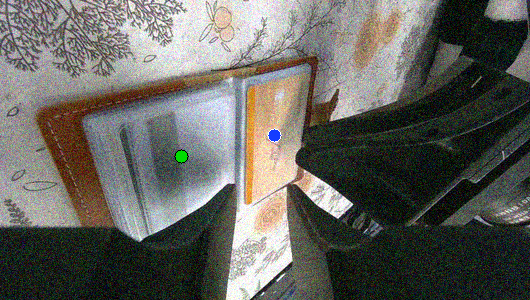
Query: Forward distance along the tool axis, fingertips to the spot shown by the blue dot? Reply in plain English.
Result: Still 1.6 in.
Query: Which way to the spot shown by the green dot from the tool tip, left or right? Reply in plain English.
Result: It's left for the spot shown by the green dot.
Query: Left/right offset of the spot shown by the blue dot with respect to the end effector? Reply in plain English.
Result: Probably 0.3 in right.
